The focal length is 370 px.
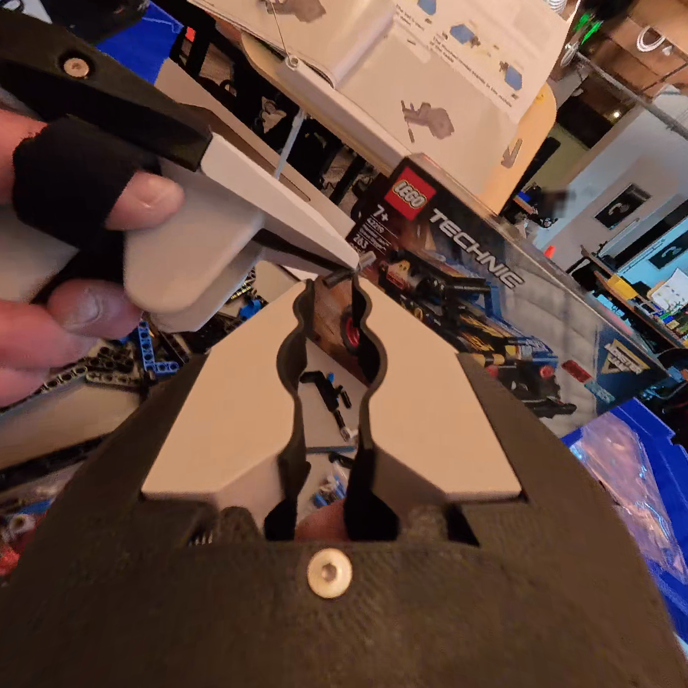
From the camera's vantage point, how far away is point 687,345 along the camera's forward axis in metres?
3.518

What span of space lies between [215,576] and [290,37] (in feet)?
1.490

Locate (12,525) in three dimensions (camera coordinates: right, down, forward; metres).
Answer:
(-0.145, 0.077, 0.164)

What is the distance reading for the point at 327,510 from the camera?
9.29 inches

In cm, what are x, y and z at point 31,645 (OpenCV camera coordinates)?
(-3.9, 3.7, 4.8)

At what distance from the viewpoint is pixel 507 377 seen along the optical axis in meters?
0.330

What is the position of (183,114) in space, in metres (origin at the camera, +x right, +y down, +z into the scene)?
(-0.048, -0.070, 0.104)

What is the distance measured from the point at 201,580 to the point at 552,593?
0.150ft

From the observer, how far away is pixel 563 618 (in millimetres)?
49

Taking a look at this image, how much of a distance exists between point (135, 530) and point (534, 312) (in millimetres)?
305

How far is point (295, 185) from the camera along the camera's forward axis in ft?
2.063

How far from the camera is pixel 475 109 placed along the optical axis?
40.3 cm

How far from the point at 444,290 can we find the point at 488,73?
0.300m

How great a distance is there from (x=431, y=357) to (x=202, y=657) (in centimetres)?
7.1

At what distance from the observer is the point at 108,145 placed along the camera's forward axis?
3.73 inches

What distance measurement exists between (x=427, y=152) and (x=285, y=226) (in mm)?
326

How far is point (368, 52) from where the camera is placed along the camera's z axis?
36.9 cm

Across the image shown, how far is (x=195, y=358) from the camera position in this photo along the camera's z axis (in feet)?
0.299
